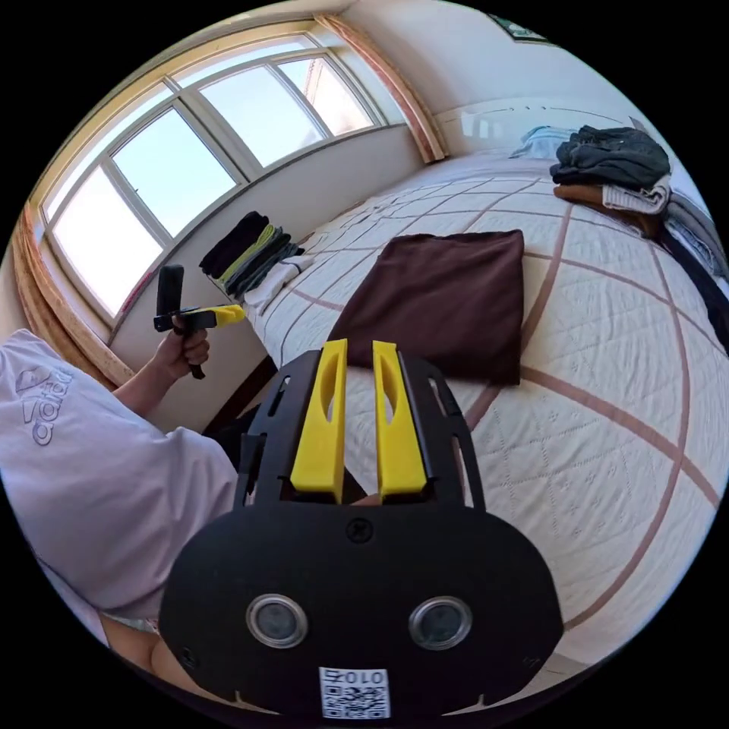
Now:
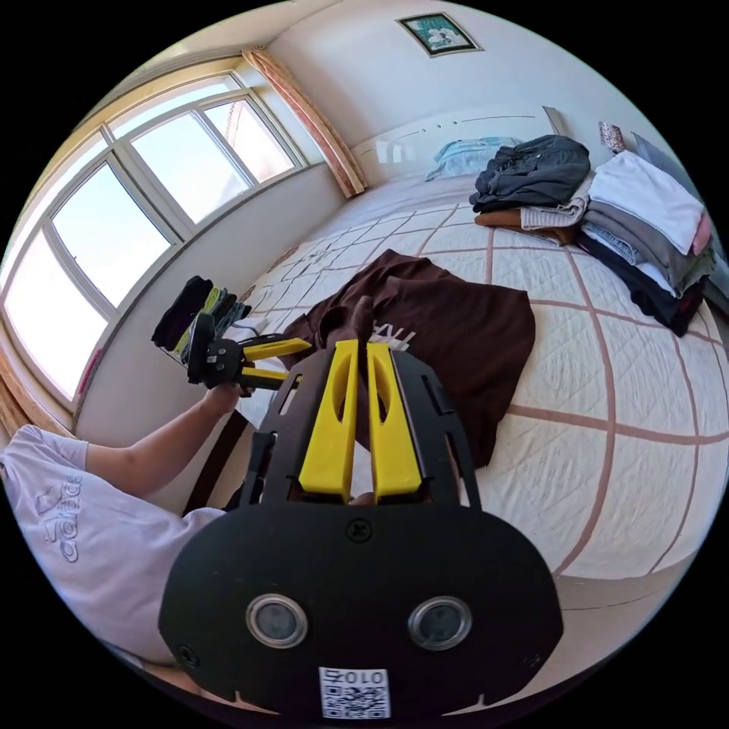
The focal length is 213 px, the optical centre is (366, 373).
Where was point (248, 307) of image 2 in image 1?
[301, 250]
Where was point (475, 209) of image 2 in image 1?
[555, 180]
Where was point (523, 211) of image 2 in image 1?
[605, 188]
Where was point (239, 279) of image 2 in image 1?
[300, 223]
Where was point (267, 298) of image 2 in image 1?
[321, 242]
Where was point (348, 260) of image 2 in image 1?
[409, 211]
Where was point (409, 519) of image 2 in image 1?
on the gripper
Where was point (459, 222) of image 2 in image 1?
[536, 192]
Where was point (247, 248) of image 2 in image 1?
[313, 195]
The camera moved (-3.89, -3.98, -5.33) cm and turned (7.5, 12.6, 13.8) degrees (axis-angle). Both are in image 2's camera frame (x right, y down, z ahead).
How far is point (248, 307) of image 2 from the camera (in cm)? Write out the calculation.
Match in image 1: (301, 250)
Lens distortion: too large to triangulate
Estimated depth ≈ 79.6 cm
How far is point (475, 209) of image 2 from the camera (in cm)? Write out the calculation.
Match in image 1: (555, 180)
Lens distortion: too large to triangulate
Estimated depth ≈ 39.2 cm
